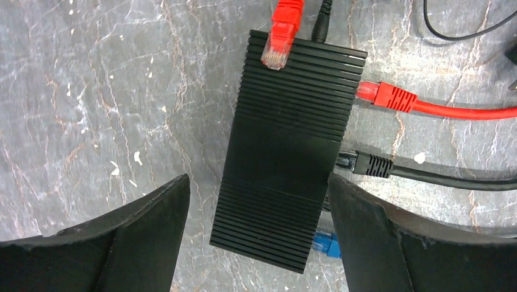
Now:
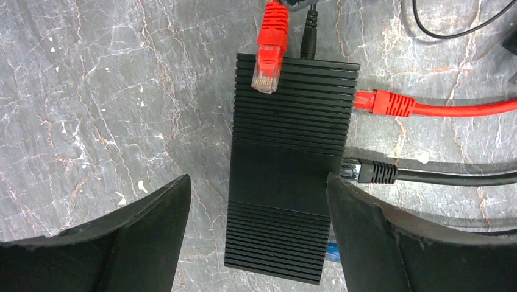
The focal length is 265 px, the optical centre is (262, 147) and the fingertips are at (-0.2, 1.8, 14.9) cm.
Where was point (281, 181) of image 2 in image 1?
[278, 161]
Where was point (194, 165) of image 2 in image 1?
[193, 141]
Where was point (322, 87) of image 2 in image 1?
[329, 71]
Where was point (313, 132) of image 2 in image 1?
[315, 115]
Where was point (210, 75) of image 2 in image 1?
[220, 54]
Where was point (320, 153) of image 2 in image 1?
[319, 137]
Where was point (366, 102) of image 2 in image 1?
[369, 92]
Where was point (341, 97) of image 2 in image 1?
[346, 83]
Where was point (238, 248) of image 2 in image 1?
[226, 227]
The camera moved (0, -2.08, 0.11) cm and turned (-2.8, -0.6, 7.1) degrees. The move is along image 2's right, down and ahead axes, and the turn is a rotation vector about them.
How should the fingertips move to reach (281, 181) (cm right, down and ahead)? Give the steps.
Match in image 1: (278, 161)
Lens distortion: small
Without the rotation = (278, 161) rotated by (2.8, 0.6, -7.1) degrees = (282, 146)
Shift in y = 146 - 181 = -35 px
Pixels from centre = 146 - 147 = -1 px
Depth = (focal length * move down - pixels from centre * move ahead) / shift = (265 * (-2.08) - (-1) * 0.11) / (-35) = (-551.2 - (-0.11)) / (-35) = -551.09 / (-35) = 15.7 cm
Right of the camera = (x - centre x) * depth / focal length = (281 - 262) * 15.7 / 265 = 1.1 cm
Down from the camera = (y - centre y) * depth / focal length = (181 - 147) * 15.7 / 265 = 2.0 cm
Offset = (right, down, depth) - fingertips = (1.1, 2.0, 15.7) - (-0.2, 1.8, 14.9) = (1.3, 0.2, 0.8) cm
Would closing now pinch that exact spot? yes
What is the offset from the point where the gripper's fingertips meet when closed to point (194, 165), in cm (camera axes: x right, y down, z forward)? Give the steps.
Match in image 1: (193, 141)
Lens distortion: small
Without the rotation = (193, 141) rotated by (2.8, 0.6, -7.1) degrees = (195, 136)
Shift in y = 136 - 165 = -29 px
Pixels from centre = 136 - 147 = -11 px
Depth = (focal length * move down - pixels from centre * move ahead) / shift = (265 * (-2.08) - (-11) * 0.11) / (-29) = (-551.2 - (-1.21)) / (-29) = -549.99 / (-29) = 19.0 cm
Right of the camera = (x - centre x) * depth / focal length = (194 - 262) * 19.0 / 265 = -4.9 cm
Down from the camera = (y - centre y) * depth / focal length = (165 - 147) * 19.0 / 265 = 1.3 cm
Offset = (right, down, depth) - fingertips = (-4.9, 1.3, 19.0) - (-0.2, 1.8, 14.9) = (-4.7, -0.5, 4.1) cm
Would closing now pinch that exact spot? no
